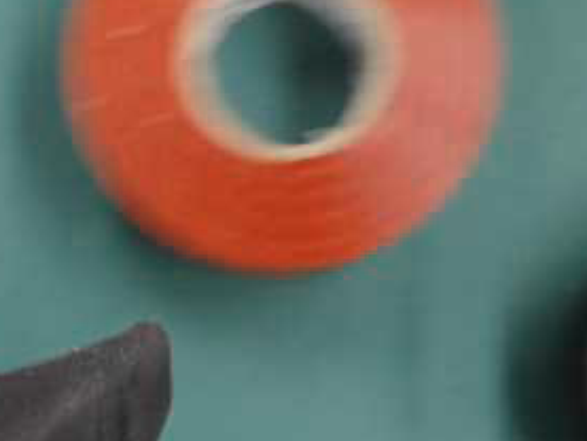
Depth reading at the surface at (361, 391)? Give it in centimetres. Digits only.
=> 24.8
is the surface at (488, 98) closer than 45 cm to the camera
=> Yes
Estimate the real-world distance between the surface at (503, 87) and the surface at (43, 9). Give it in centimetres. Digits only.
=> 8.8
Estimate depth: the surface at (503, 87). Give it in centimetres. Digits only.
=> 26.1
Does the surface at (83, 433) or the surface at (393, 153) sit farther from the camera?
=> surface at (393, 153)
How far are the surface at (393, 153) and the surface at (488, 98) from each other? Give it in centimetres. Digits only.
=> 2.0
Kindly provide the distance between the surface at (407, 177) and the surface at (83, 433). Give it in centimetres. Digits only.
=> 10.9
